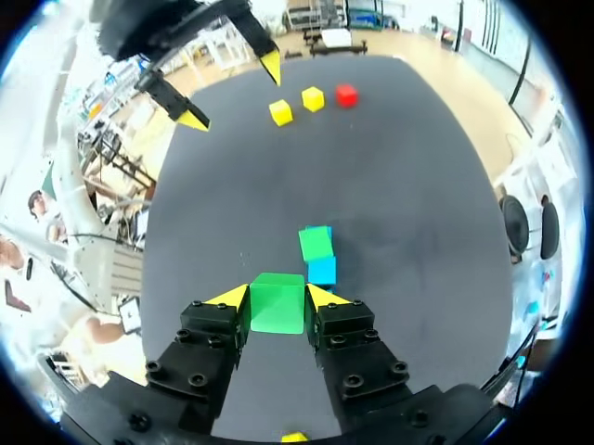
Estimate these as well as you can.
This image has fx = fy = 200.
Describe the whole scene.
A wide-angle view looks down on a dark grey tabletop with several colourful blocks on it, while a black gripper with yellow fingertips holds a green block. Another gripper with yellow tips reaches in from the upper left. Around the table is a bright, cluttered room with a light brown floor.
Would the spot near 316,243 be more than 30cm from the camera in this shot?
Nope
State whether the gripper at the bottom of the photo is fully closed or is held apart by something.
The gripper is held partly open by a green block between its fingertips.
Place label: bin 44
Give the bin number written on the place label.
The place label says bin 44.
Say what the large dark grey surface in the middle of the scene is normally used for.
Holding objects to work on
